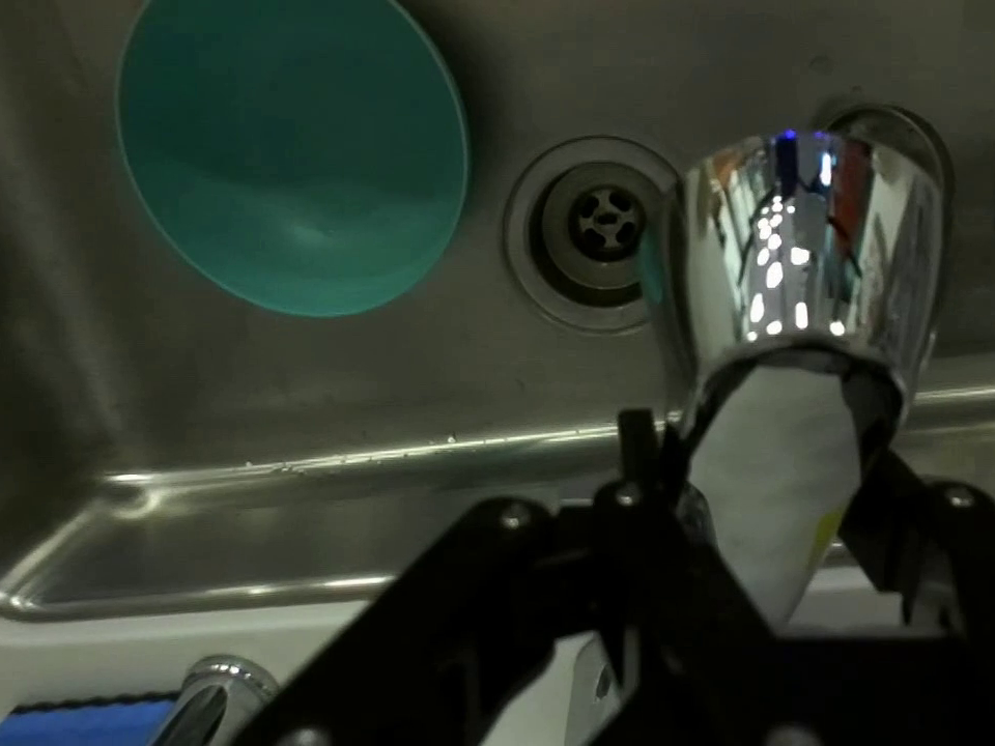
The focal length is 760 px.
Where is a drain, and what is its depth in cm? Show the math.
Location: (586, 200)
Opposite edges: (564, 323), (603, 138)
Size in the image = √((603 - 564)² + (323 - 138)²) = 189 px
Physical size ≈ 11.0 cm
Distance = focal length · physical size / size in the image = 760 · 11.0 / 189 = 44.2 cm
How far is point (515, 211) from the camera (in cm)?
44.3
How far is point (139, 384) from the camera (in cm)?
50.1
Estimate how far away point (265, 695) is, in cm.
38.8
